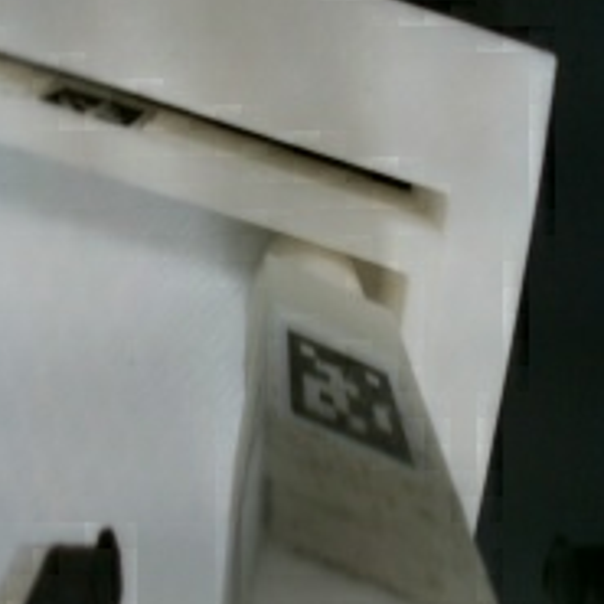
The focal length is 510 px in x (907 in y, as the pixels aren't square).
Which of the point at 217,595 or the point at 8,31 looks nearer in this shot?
the point at 8,31

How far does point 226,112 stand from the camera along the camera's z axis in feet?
0.355

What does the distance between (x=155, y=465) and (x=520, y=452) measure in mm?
110

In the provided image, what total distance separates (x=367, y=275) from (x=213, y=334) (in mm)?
45

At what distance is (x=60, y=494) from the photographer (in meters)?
0.149

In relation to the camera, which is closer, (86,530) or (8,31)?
(8,31)

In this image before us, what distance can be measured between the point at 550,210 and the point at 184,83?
0.336 feet

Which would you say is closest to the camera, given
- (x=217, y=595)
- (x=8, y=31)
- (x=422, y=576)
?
(x=422, y=576)

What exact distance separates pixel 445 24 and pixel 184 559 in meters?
0.111

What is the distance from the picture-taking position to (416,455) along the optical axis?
0.079 meters

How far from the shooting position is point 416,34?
10.8 centimetres

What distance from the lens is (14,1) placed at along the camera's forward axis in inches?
4.05

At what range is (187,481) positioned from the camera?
0.495ft

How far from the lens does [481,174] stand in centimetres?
11.5

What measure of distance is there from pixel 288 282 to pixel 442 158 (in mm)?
37

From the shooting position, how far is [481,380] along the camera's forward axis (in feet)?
0.406

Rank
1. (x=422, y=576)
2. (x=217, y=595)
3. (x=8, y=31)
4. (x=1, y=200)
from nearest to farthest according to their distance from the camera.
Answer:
(x=422, y=576)
(x=8, y=31)
(x=1, y=200)
(x=217, y=595)

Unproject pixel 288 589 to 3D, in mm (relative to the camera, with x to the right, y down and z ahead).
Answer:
(-1, 18, 57)

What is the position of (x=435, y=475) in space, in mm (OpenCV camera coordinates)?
(20, 15, 78)

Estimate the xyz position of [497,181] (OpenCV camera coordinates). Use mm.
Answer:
(44, -15, 115)

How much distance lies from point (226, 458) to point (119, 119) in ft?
0.212

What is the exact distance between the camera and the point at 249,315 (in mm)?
140

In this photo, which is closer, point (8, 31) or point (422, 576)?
point (422, 576)
